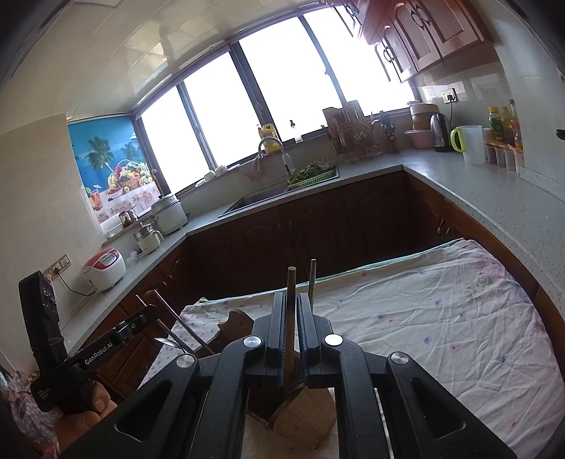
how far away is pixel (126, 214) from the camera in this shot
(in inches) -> 57.8
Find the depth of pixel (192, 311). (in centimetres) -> 55.2
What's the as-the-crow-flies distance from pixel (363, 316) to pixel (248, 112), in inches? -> 73.7
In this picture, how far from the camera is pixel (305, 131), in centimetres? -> 160.9
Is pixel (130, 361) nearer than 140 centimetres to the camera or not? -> Yes
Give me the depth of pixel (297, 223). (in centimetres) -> 122.2
